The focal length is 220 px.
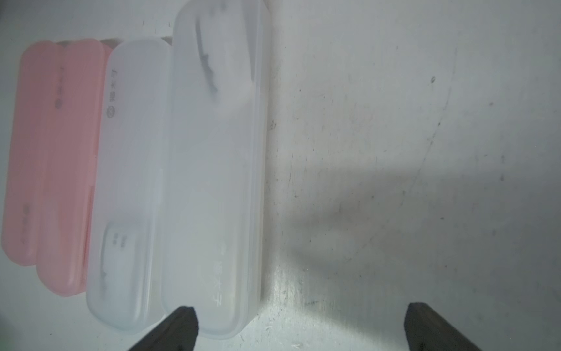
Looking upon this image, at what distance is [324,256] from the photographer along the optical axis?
12.8cm

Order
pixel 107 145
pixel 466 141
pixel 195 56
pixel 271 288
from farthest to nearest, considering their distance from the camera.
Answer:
pixel 107 145 > pixel 195 56 > pixel 271 288 > pixel 466 141

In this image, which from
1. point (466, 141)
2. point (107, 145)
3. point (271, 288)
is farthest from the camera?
point (107, 145)

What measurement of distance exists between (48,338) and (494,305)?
36.7 centimetres

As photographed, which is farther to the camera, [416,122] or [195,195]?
[195,195]

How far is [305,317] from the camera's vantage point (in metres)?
0.129

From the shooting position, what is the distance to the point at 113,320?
169mm

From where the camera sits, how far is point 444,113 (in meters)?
0.114

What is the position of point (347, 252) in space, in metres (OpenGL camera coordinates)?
(0.038, -0.041, -0.124)

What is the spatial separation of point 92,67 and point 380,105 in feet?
0.828

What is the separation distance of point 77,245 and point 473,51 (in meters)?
0.319

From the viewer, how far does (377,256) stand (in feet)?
0.389

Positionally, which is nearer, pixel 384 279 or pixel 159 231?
pixel 384 279

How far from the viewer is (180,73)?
0.167m

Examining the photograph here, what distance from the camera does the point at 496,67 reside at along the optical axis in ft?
0.357

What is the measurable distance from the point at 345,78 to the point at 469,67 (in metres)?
0.060

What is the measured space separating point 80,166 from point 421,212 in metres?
0.279

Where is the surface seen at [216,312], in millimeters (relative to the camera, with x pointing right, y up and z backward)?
(-40, -80, -133)

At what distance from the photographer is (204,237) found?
0.144 metres

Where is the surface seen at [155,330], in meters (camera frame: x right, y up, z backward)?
(-0.044, -0.051, -0.074)

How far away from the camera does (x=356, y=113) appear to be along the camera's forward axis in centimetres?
12.9

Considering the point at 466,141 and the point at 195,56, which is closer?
the point at 466,141

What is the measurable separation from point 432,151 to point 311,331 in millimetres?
115
